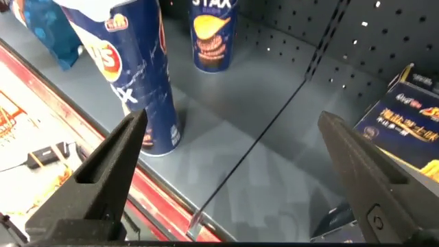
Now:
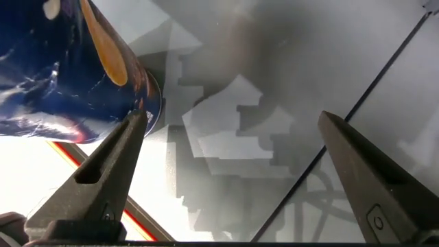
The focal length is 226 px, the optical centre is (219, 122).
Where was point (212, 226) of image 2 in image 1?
[198, 184]
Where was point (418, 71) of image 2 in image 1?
[313, 105]
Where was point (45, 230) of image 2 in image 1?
on the gripper
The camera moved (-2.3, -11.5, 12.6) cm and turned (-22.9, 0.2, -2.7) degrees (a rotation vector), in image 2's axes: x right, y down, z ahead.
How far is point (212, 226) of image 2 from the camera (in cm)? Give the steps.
In image 1: (198, 184)
Lens distortion: small
With the camera's turn undone = (198, 184) rotated by (22.9, -0.2, 2.7) degrees = (197, 91)
Parallax in y = 91 - 226 = -135 px
Pixels from centre = 91 - 122 = -31 px
Depth = (focal length × move down - pixels from centre × move ahead) / parallax = (226 × (-11.5) - (-31) × 12.6) / (-135) = (-2599 - (-390.6)) / (-135) = -2208.4 / (-135) = 16.4 cm
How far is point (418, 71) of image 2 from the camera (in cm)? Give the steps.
In image 1: (313, 105)
Lens distortion: small
With the camera's turn undone = (313, 105) rotated by (22.9, -0.2, 2.7) degrees = (326, 11)
Parallax in x = 326 - 418 = -92 px
Pixels from centre = 326 - 219 = 107 px
Depth = (focal length × move right - pixels from centre × move ahead) / parallax = (226 × (-2.3) - 107 × 12.6) / (-92) = (-519.8 - 1348.2) / (-92) = -1868 / (-92) = 20.3 cm
